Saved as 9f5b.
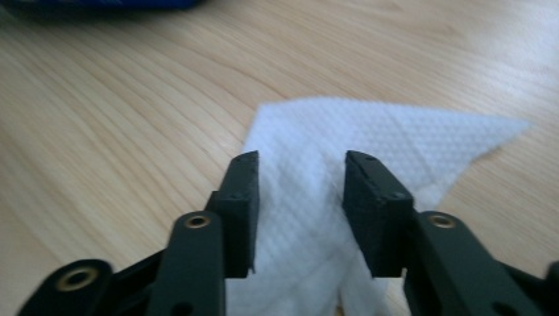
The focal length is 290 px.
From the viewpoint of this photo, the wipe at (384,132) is 11.6 cm away.
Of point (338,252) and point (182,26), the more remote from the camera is point (182,26).
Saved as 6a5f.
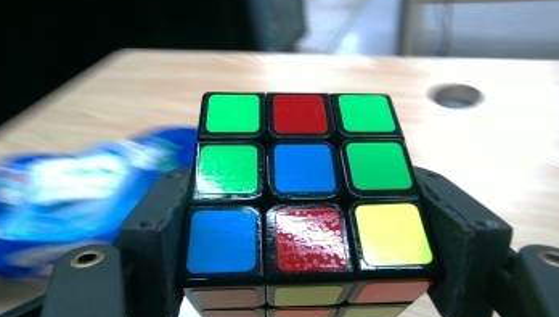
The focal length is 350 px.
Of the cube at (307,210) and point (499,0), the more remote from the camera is point (499,0).
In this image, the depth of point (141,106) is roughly 45.6 cm.
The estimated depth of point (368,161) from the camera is 9.2 cm.
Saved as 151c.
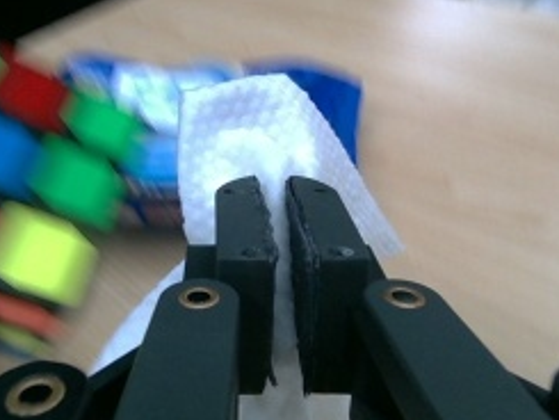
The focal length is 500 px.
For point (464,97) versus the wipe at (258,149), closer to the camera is the wipe at (258,149).
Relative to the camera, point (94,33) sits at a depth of 47.0 cm.
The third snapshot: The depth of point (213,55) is 41.7 cm.
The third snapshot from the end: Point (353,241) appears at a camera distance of 9.3 cm.
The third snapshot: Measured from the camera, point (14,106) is 10.5 cm away.
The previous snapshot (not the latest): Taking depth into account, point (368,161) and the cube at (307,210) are 2.2 cm apart.
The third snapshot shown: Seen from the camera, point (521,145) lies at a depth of 31.1 cm.
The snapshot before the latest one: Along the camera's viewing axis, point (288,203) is 8.5 cm out.
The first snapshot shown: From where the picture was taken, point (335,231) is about 9.6 cm away.
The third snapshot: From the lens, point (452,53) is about 39.3 cm away.
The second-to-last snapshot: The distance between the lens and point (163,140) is 32.0 cm.
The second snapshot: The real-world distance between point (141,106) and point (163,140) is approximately 16.3 cm.
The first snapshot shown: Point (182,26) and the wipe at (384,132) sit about 13.4 cm from each other.
